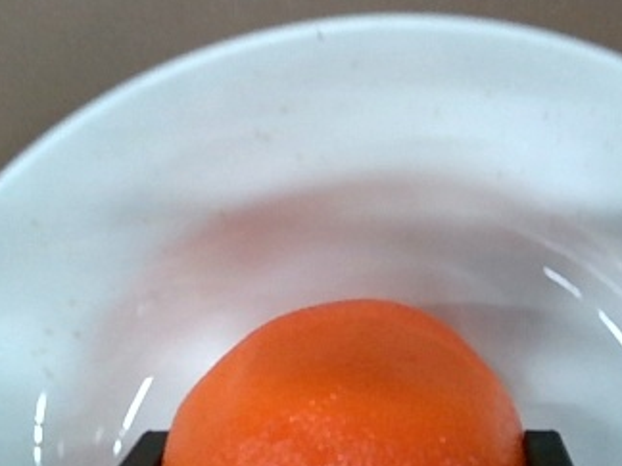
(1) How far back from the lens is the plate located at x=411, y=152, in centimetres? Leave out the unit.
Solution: 15.0
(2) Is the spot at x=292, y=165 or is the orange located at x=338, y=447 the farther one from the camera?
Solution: spot at x=292, y=165
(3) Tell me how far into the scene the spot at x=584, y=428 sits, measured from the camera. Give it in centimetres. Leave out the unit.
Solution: 17.3
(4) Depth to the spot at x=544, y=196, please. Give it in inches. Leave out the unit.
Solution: 5.9
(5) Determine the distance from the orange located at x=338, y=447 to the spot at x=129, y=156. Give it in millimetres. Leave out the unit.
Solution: 70
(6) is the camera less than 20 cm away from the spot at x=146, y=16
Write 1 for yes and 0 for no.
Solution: 1
